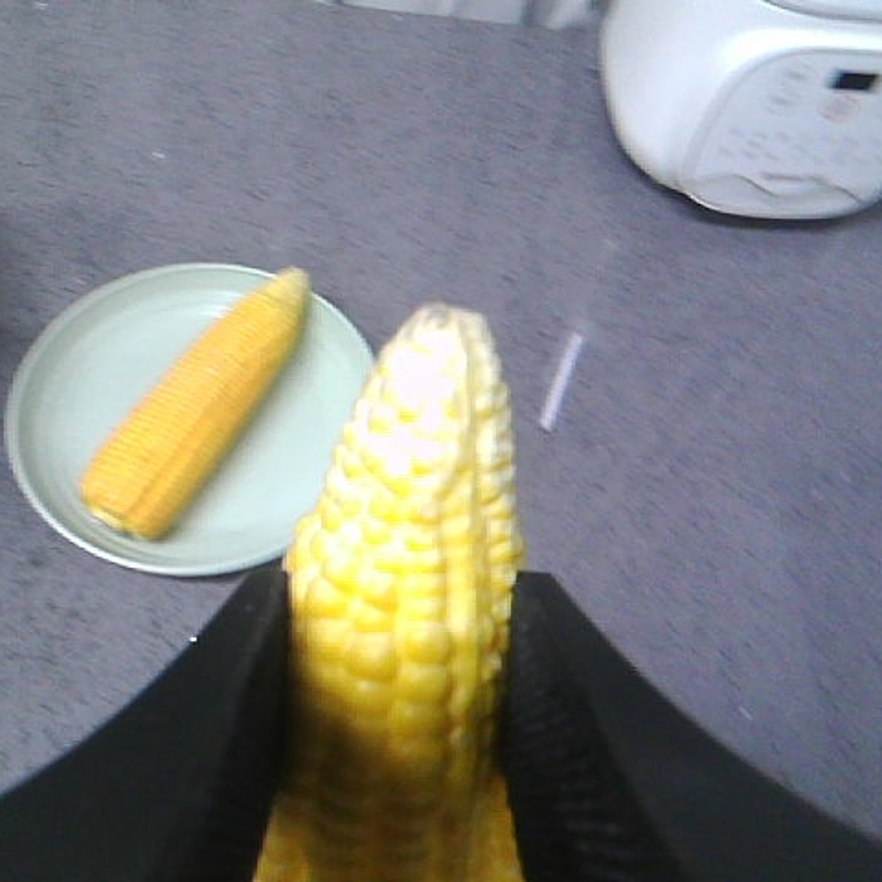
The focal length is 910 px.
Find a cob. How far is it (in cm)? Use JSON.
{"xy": [151, 467], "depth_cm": 42.8}
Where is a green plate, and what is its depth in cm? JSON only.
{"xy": [114, 340], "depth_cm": 50.4}
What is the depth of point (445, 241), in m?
0.576
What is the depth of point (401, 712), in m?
0.093
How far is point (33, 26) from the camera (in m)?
0.661
